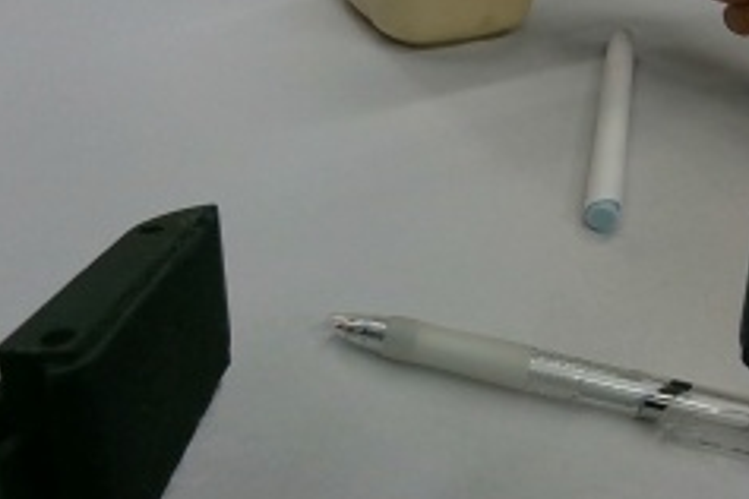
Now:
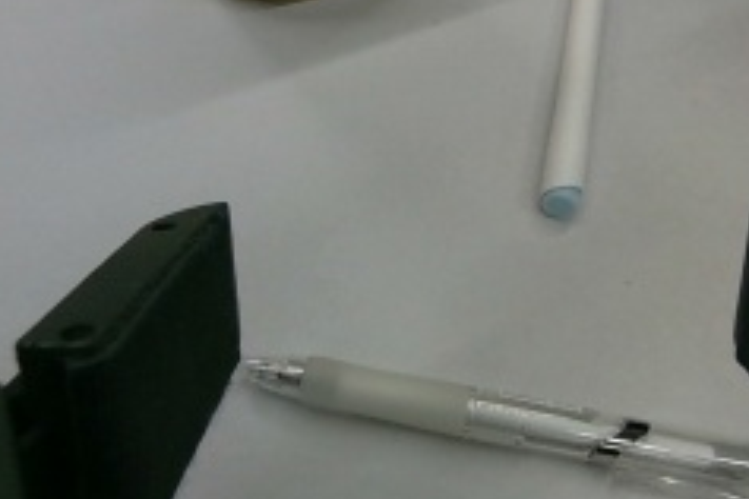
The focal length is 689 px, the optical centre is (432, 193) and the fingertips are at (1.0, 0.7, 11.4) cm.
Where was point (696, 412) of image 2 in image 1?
[733, 386]
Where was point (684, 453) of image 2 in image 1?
[725, 410]
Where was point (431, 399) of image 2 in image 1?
[497, 355]
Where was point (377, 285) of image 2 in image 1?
[446, 271]
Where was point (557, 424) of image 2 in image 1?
[609, 381]
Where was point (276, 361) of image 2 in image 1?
[362, 318]
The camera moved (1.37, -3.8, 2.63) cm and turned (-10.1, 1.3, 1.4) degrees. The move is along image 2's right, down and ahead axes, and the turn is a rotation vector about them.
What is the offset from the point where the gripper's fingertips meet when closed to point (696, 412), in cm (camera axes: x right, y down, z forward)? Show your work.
Same point in image 1: (733, 386)
Lens distortion: small
Without the rotation = (733, 386) rotated by (10.1, -1.3, -1.4) degrees = (708, 252)
Parallax in y = 252 - 412 = -160 px
Pixels from centre = 252 - 193 = 59 px
Depth = (focal length × move down - pixels from centre × move ahead) / parallax = (689 × (-3.8) - 59 × 2.63) / (-160) = (-2618.2 - 155.17) / (-160) = -2773.37 / (-160) = 17.3 cm
Right of the camera = (x - centre x) × depth / focal length = (696 - 432) × 17.3 / 689 = 6.6 cm
Down from the camera = (y - centre y) × depth / focal length = (412 - 193) × 17.3 / 689 = 5.5 cm
From the fingertips = (right, down, depth) - fingertips = (6.6, 5.5, 17.3) - (1.0, 0.7, 11.4) = (5.6, 4.8, 5.9) cm
Between the fingers? no
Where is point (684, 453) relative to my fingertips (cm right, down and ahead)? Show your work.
Same point in image 1: (725, 410)
Lens distortion: small
Without the rotation = (725, 410) rotated by (10.1, -1.3, -1.4) degrees = (700, 274)
Parallax in y = 274 - 453 = -179 px
Pixels from centre = 274 - 193 = 81 px
Depth = (focal length × move down - pixels from centre × move ahead) / parallax = (689 × (-3.8) - 81 × 2.63) / (-179) = (-2618.2 - 213.03) / (-179) = -2831.23 / (-179) = 15.8 cm
Right of the camera = (x - centre x) × depth / focal length = (684 - 432) × 15.8 / 689 = 5.8 cm
Down from the camera = (y - centre y) × depth / focal length = (453 - 193) × 15.8 / 689 = 6.0 cm
From the fingertips = (right, down, depth) - fingertips = (5.8, 6.0, 15.8) - (1.0, 0.7, 11.4) = (4.8, 5.3, 4.4) cm
Between the fingers? no
